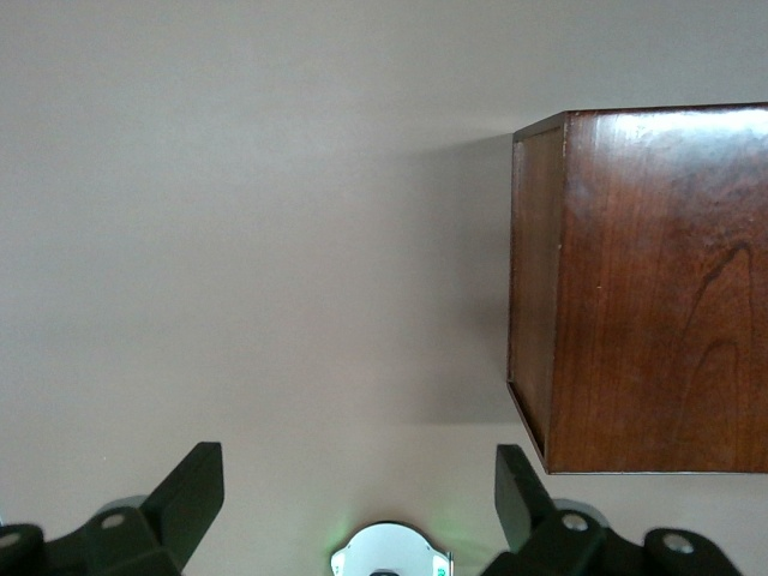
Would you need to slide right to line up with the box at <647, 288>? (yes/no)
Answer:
yes
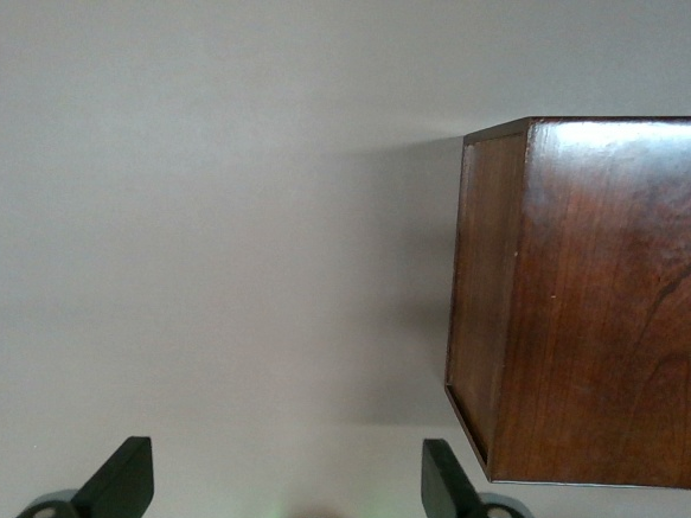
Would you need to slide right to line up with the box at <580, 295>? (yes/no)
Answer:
yes
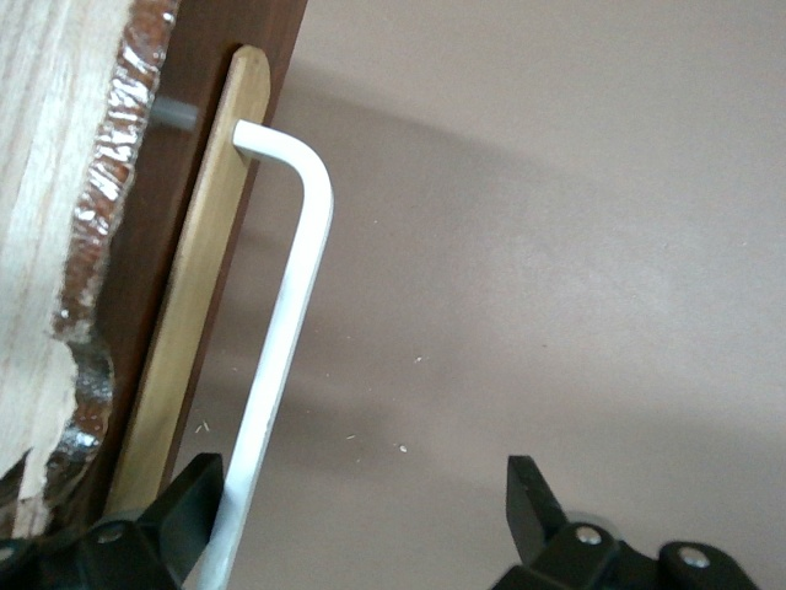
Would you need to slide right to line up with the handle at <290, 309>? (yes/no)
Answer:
no
